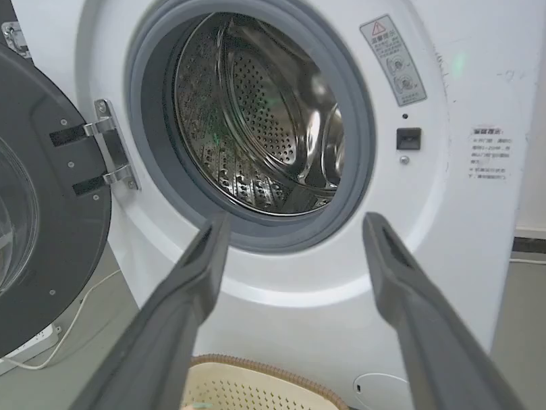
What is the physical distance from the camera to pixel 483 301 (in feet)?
1.10

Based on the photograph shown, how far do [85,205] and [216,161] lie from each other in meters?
0.22

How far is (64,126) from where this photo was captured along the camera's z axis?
0.43 meters

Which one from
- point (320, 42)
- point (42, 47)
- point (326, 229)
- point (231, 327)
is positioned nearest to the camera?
point (320, 42)

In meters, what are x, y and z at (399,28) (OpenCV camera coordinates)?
(0.107, -0.150, 0.272)

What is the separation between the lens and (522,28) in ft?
0.73

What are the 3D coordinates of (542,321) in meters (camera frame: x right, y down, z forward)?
(0.541, 0.235, 0.629)

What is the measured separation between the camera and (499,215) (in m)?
0.29

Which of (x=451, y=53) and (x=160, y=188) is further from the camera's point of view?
(x=160, y=188)

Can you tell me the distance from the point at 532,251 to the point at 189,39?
0.90m

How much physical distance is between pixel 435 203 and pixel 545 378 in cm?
48.9

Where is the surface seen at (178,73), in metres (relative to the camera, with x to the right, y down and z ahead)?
(-0.136, -0.189, 0.476)

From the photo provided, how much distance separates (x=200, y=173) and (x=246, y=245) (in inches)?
6.08

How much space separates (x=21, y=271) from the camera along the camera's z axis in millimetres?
453

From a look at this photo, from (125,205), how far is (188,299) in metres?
0.51

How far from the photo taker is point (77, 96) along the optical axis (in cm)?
46.2

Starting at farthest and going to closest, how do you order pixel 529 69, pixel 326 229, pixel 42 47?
pixel 42 47 → pixel 326 229 → pixel 529 69

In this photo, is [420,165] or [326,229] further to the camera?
[326,229]

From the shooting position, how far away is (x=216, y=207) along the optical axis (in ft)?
1.74

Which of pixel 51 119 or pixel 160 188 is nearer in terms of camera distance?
pixel 51 119

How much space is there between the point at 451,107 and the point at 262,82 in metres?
0.47

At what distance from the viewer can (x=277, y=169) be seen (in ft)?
2.62

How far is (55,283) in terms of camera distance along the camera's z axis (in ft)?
1.59
